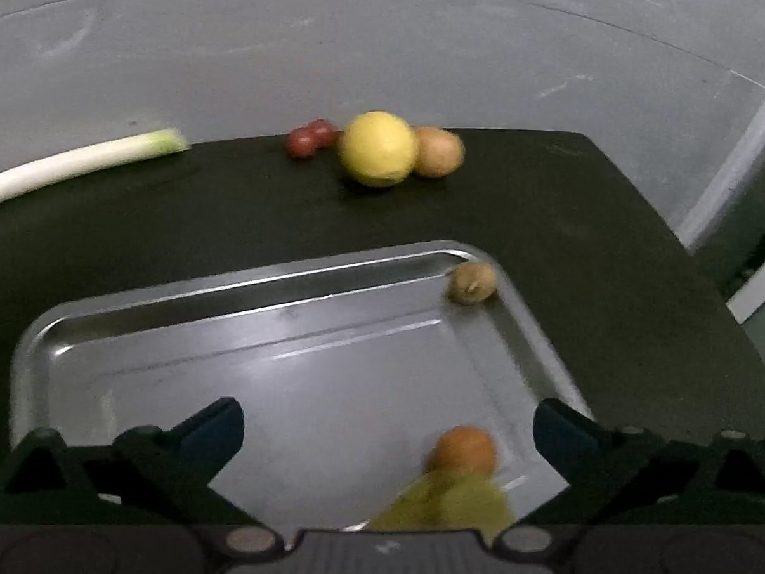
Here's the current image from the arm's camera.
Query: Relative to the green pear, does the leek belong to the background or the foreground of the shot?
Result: the background
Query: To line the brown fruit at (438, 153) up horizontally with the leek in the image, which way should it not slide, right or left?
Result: right
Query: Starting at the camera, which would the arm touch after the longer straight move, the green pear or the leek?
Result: the leek
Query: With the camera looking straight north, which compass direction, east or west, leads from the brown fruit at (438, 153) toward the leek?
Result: west
